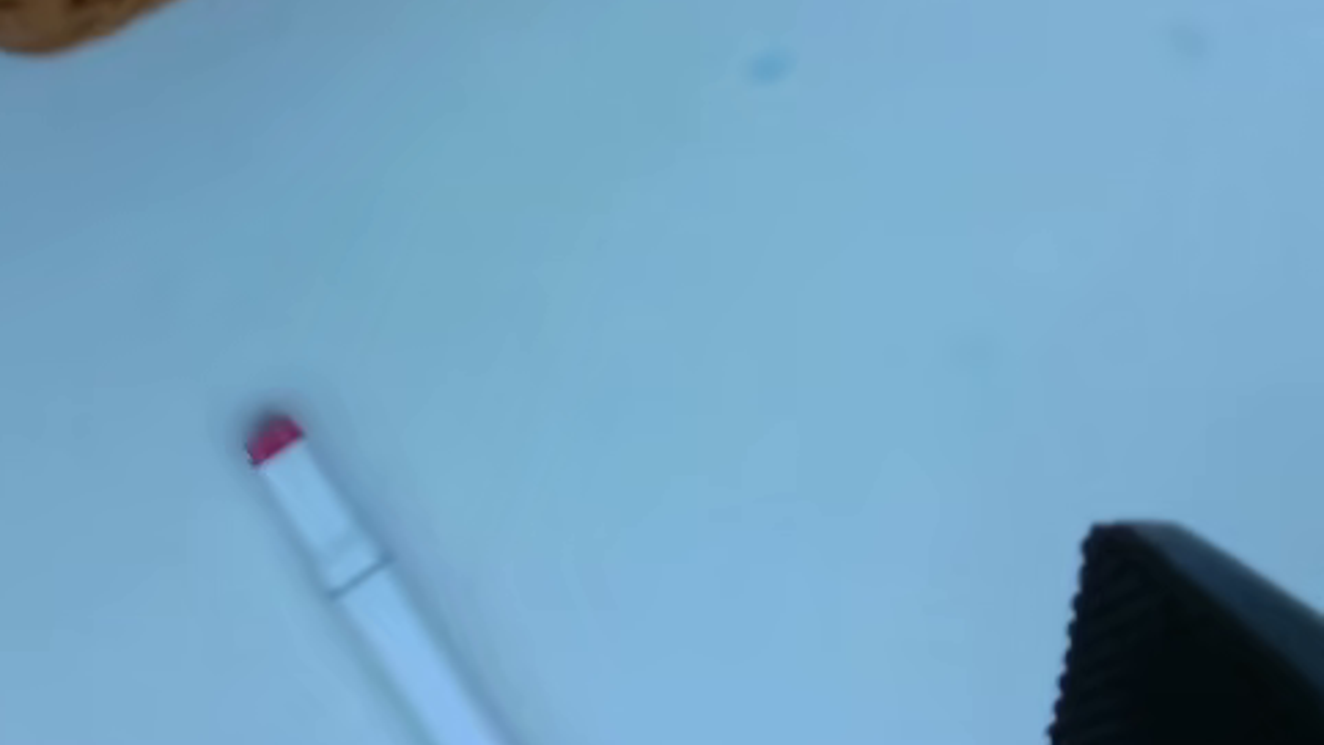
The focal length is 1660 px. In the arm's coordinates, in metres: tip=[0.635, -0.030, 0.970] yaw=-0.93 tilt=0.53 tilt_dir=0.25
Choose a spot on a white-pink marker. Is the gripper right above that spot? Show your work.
White-pink marker: at (355, 573)
Where the gripper would land: (238, 406)
Gap right in the picture ~ 0.025 m
Gap up in the picture ~ -0.035 m
Picture right, in the arm's axes = (cos(yaw), sin(yaw)) = (cos(-0.93), sin(-0.93)) = (0.598, -0.802)
Picture up, in the arm's axes = (-sin(yaw), cos(yaw)) = (0.802, 0.598)
Move = gap right * picture right + gap up * picture up = 0.025 * (0.598, -0.802) + (-0.035) * (0.802, 0.598) = (-0.013, -0.041) m
Target = tip + move = (0.635, -0.030) + (-0.013, -0.041) = (0.622, -0.071) m
Length of the move = sqrt((-0.013)**2 + (-0.041)**2) = 0.043 m
Lined up (within 0.02 m)? 0.043 >= 0.02, so no
